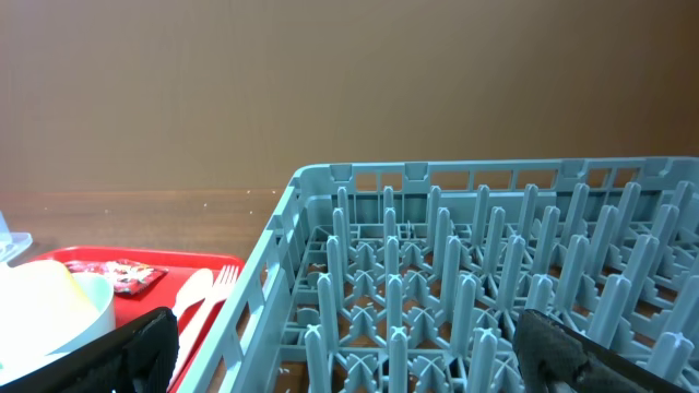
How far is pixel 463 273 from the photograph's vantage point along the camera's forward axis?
15.47 inches

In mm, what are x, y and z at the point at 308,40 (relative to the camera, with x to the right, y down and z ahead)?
(-58, -236, 540)

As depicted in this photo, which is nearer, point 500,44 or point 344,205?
point 344,205

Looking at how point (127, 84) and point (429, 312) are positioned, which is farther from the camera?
point (127, 84)

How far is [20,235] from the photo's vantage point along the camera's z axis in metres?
0.514

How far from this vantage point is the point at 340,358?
11.63 inches

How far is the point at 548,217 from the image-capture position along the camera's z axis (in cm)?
36.7

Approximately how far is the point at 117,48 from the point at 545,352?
0.695m

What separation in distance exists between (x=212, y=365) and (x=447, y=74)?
1.651ft

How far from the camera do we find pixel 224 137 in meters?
0.618

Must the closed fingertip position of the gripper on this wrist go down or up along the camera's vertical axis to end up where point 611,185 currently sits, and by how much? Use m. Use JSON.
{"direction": "up", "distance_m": 0.048}

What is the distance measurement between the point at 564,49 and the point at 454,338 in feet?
1.528

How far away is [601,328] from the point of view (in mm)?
281

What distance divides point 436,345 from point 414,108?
14.90 inches

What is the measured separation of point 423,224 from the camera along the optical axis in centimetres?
46.4

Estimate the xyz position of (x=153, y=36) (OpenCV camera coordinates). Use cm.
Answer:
(-30.5, -25.1, 55.5)

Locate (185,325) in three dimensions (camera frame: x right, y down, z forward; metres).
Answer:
(-0.157, 0.128, 0.344)

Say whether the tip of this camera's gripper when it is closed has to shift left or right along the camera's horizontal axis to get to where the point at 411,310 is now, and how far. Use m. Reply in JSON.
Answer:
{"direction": "right", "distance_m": 0.060}

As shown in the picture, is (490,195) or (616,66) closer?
(490,195)

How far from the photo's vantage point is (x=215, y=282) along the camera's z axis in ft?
1.307

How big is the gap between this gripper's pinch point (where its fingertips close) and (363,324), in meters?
0.245

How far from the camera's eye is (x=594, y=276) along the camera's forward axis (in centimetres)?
36.6

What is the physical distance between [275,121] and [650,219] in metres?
0.557

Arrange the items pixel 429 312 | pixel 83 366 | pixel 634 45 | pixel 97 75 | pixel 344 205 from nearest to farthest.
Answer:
pixel 83 366
pixel 429 312
pixel 344 205
pixel 634 45
pixel 97 75

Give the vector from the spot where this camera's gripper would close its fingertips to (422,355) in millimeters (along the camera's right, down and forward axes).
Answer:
(64, 99, 201)

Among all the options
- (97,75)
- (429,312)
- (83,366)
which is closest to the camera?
(83,366)

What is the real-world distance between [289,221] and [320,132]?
0.869 ft
